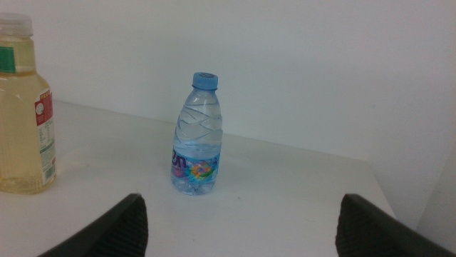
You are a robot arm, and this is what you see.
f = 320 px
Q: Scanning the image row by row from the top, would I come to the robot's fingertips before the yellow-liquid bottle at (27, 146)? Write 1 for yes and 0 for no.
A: 0
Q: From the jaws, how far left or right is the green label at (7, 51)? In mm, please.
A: left: 237 millimetres
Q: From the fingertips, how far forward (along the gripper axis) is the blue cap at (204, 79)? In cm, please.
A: 30.2 centimetres
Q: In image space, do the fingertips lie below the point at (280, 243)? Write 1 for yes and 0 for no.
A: 0
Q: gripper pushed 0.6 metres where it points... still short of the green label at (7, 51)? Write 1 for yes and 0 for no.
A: 0
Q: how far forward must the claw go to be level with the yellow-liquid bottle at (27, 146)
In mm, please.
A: 247 millimetres
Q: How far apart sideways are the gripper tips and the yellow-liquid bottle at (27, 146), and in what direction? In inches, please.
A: left: 9.5 inches
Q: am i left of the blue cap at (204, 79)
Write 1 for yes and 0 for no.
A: 0
